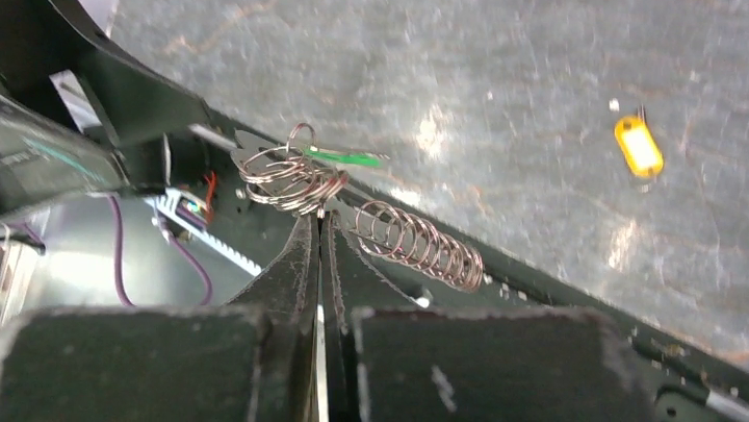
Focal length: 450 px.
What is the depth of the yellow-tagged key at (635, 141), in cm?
35.5
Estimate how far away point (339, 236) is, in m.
0.122
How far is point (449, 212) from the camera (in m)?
0.423
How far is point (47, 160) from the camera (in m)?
0.186
